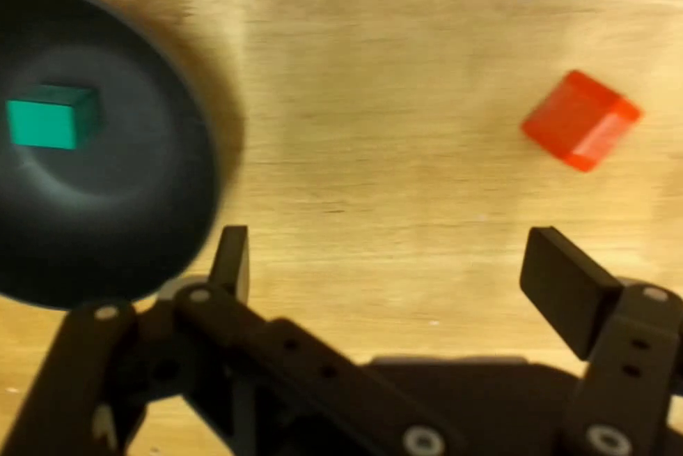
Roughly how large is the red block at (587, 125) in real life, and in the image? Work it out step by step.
Physical size ≈ 4.3 cm
Edges: (550, 93), (612, 148)
Apparent size = √((612 − 550)² + (148 − 93)²) = 83 px
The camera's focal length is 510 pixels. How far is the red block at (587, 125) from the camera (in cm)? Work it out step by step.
Distance from the camera = focal length × physical size / apparent size = 510 × 4.3 / 83 = 26.4 cm
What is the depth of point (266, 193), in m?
0.32
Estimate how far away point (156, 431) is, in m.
0.43
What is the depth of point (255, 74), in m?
0.28
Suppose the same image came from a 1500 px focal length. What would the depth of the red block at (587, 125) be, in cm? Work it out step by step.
Distance from the camera = focal length × physical size / apparent size = 1500 × 4.3 / 83 = 77.7 cm
